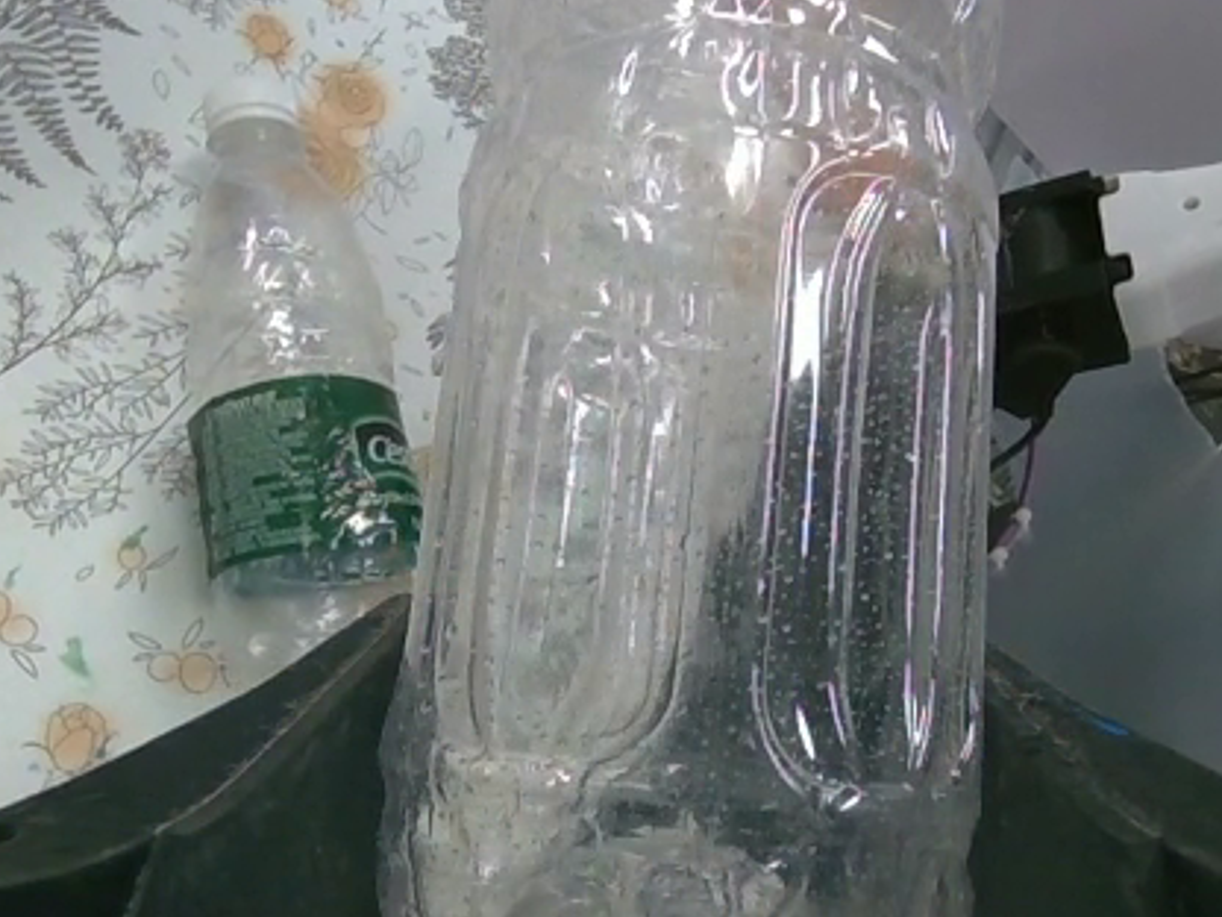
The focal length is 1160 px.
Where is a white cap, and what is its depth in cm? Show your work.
Location: (245, 95)
Endpoints: (203, 105), (288, 96)
Span in pixels = √((288 - 203)² + (105 - 96)²) = 85 px
Real span ≈ 2.9 cm
Depth = focal length · real span / span in pixels = 1160 · 2.9 / 85 = 39.6 cm
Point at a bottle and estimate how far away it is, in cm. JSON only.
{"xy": [682, 727], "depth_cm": 10.6}
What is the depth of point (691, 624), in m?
0.108
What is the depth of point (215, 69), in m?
0.441
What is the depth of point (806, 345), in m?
0.112
